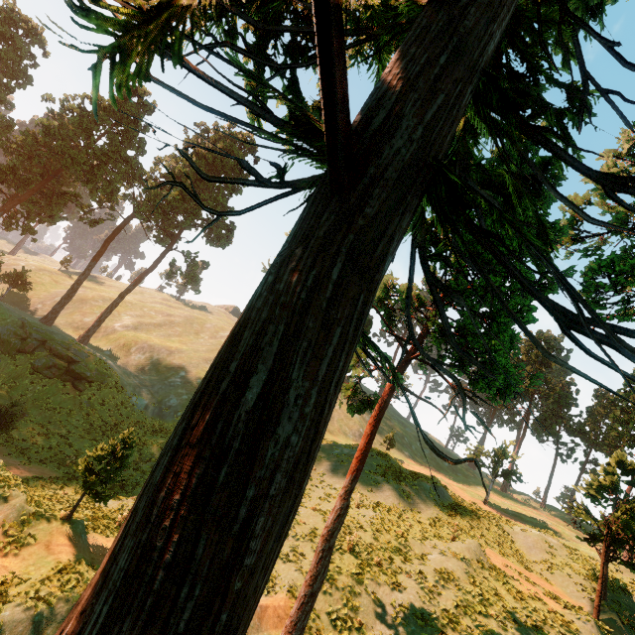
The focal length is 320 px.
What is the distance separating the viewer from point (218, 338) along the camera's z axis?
2253 inches

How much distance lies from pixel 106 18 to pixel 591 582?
1304 inches

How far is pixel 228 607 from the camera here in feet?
8.02

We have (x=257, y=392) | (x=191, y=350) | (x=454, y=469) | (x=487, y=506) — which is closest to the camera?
(x=257, y=392)

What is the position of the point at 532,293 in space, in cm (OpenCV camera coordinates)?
(245, -28, 363)

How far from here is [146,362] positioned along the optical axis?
41.6 m

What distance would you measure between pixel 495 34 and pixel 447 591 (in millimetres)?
20123

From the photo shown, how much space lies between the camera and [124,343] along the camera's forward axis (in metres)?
42.6

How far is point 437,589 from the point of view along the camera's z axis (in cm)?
1480

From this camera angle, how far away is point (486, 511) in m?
29.8

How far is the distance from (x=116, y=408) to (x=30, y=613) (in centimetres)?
2528

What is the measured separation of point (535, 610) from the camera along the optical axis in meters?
14.6

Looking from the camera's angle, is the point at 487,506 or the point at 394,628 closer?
the point at 394,628

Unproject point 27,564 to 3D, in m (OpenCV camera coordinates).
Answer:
(-9.09, 7.72, 9.95)

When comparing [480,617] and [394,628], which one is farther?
[480,617]

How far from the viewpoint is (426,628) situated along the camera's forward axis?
41.9 ft

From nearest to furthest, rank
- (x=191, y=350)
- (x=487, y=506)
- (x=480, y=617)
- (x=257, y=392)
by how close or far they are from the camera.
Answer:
1. (x=257, y=392)
2. (x=480, y=617)
3. (x=487, y=506)
4. (x=191, y=350)

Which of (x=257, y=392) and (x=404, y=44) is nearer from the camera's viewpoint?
(x=257, y=392)

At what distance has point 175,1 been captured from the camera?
8.20ft

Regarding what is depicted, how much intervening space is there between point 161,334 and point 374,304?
4328 centimetres

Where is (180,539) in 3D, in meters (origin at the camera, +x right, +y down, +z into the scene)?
(-1.04, 1.68, 2.40)

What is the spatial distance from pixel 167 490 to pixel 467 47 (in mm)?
6263

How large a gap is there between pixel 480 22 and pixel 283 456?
20.2ft
